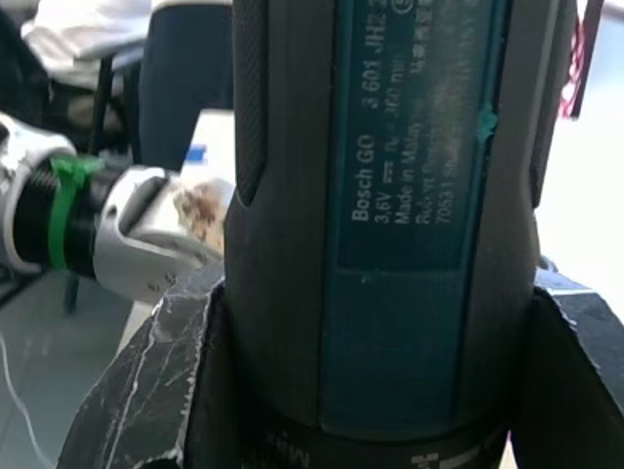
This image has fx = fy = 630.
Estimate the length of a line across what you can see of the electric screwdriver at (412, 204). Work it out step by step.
Actual size ≈ 3.2 cm
Edges: (233, 202), (533, 207)
Size in pixels = √((533 - 233)² + (207 - 202)²) = 300 px
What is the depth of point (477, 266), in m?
0.07
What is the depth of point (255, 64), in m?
0.06
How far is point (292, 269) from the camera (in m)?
0.07
